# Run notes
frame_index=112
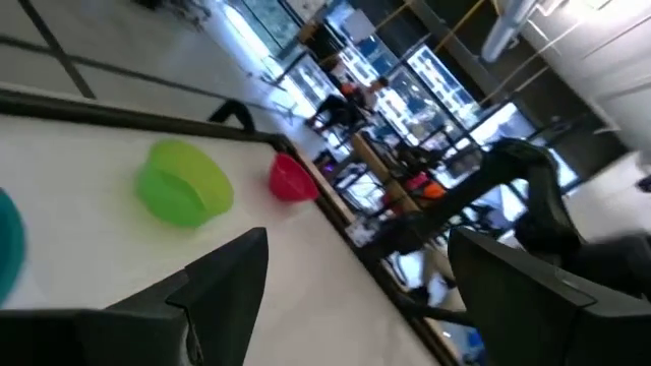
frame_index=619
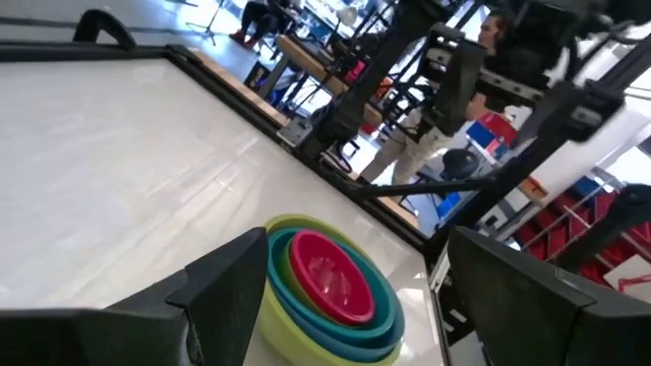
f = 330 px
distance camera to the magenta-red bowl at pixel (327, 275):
35.4 centimetres
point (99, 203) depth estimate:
36.0 centimetres
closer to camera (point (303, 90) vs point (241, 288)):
Point (241, 288)
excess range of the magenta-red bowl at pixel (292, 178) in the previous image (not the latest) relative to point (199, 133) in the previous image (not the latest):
9.9 centimetres
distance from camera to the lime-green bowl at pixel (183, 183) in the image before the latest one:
41.7 centimetres
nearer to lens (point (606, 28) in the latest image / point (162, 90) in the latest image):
Point (606, 28) in the latest image
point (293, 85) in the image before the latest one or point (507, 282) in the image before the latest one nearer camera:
Point (507, 282) in the image before the latest one
